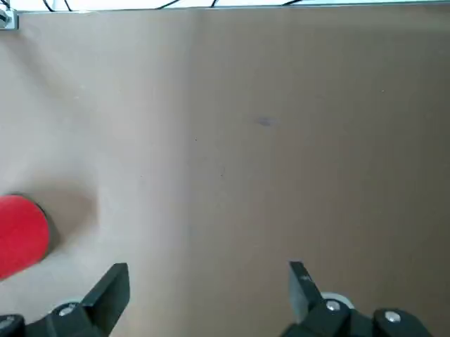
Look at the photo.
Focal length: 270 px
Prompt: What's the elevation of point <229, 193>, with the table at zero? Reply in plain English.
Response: It's 0.0 inches up.

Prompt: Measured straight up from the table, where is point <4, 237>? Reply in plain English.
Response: It's 5.6 inches up.

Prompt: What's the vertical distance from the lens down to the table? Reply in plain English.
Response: The camera is at 24.9 inches.

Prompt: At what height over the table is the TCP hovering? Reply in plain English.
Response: The drop is 18.9 inches.

